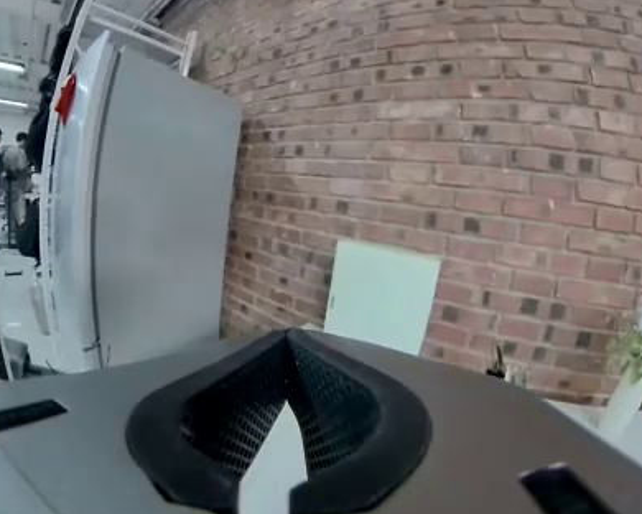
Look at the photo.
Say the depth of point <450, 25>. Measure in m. About 0.475 m from the camera.
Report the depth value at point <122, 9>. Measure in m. That's 0.941 m.
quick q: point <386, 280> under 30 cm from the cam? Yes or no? no
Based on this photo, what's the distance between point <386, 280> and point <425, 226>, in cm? I get 19.0 cm.
